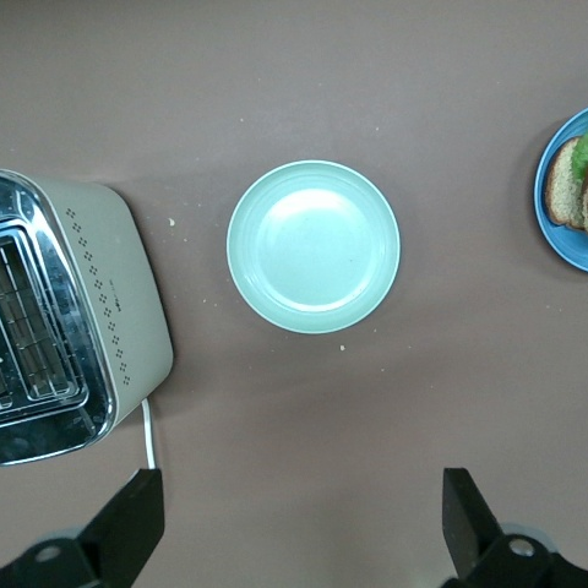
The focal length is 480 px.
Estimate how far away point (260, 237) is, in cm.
55.7
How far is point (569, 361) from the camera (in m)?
0.595
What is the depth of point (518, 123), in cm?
54.6
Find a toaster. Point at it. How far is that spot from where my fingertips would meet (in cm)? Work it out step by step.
Where the fingertips would meet: at (304, 478), depth: about 16.4 cm
Toaster: at (54, 337), depth: about 39.6 cm
Forward = object depth - fingertip depth = 39.6 - 16.4 = 23.2 cm
Right of the fingertips: about -22.5 cm
Down from the fingertips: about -3.0 cm
Distance = sqrt(forward^2 + right^2 + down^2) = sqrt(23.2^2 + (-22.5)^2 + (-3.0)^2) = 32.5 cm
